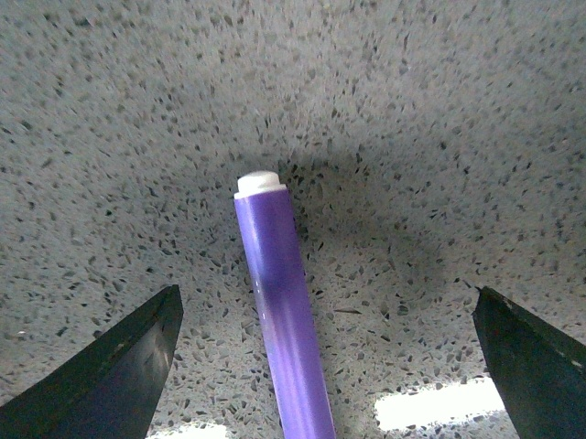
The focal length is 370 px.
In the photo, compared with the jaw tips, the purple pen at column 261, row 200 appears higher.
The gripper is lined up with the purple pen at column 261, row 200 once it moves 0.7 inches to the left and 1.0 inches up.
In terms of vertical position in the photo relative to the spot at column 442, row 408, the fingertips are further up.
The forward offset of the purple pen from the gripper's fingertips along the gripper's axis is 0.5 inches.
